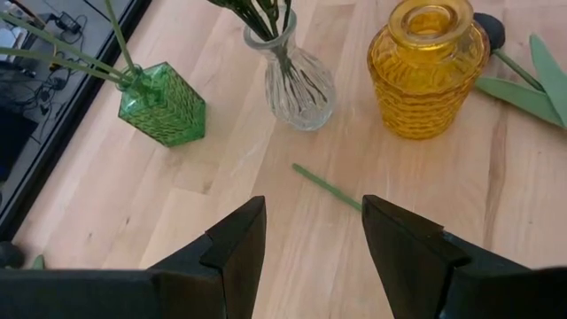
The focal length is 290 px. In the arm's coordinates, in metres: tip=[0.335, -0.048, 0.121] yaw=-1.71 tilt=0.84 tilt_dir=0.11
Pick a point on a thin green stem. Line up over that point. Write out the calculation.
Thin green stem: pixel (77, 53)
Where the gripper would land: (344, 258)
Error right in the picture: about -0.194 m
Error up in the picture: about 0.155 m
Picture right, in the arm's axes = (cos(yaw), sin(yaw)) = (cos(-1.71), sin(-1.71)) = (-0.139, -0.990)
Picture up, in the arm's axes = (-sin(yaw), cos(yaw)) = (0.990, -0.139)
Move = error right * picture right + error up * picture up = -0.194 * (-0.139, -0.990) + 0.155 * (0.990, -0.139) = (0.180, 0.171) m
New position = tip + move = (0.335, -0.048) + (0.180, 0.171) = (0.515, 0.123) m
Length of the move = sqrt(0.180^2 + 0.171^2) = 0.248 m
Lined up before moving (within 0.02 m)? 0.248 >= 0.02, so no
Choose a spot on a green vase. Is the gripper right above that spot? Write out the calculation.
Green vase: pixel (162, 105)
Where the gripper would land: (344, 258)
Error right in the picture: about -0.150 m
Error up in the picture: about 0.134 m
Picture right, in the arm's axes = (cos(yaw), sin(yaw)) = (cos(-1.71), sin(-1.71)) = (-0.139, -0.990)
Picture up, in the arm's axes = (-sin(yaw), cos(yaw)) = (0.990, -0.139)
Move = error right * picture right + error up * picture up = -0.150 * (-0.139, -0.990) + 0.134 * (0.990, -0.139) = (0.154, 0.130) m
New position = tip + move = (0.335, -0.048) + (0.154, 0.130) = (0.489, 0.082) m
Length of the move = sqrt(0.154^2 + 0.130^2) = 0.202 m
Lined up (within 0.02 m)? 0.202 >= 0.02, so no
